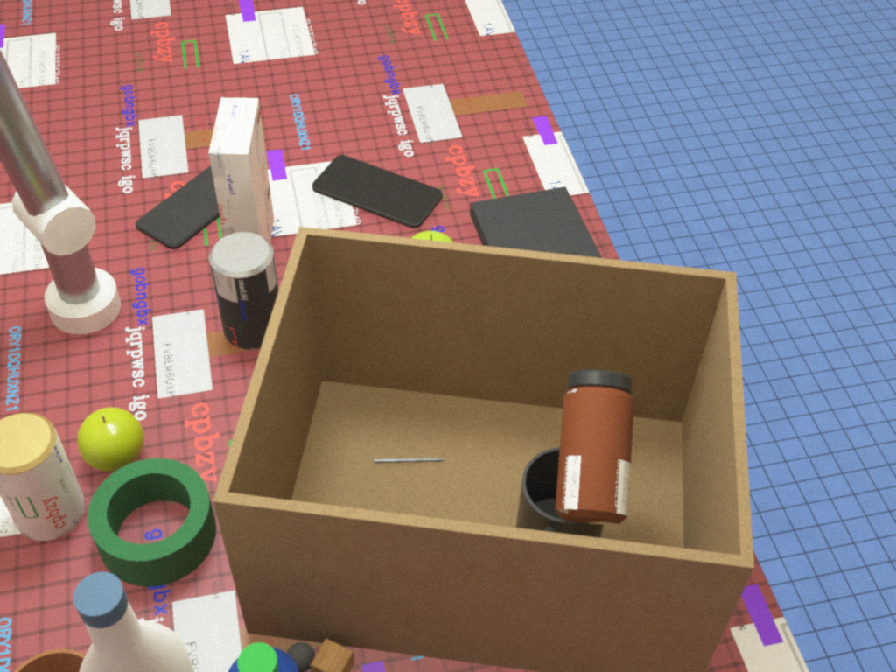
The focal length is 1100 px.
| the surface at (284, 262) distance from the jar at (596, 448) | 20 in |
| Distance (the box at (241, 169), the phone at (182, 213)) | 8 in |
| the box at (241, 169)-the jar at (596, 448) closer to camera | the jar |
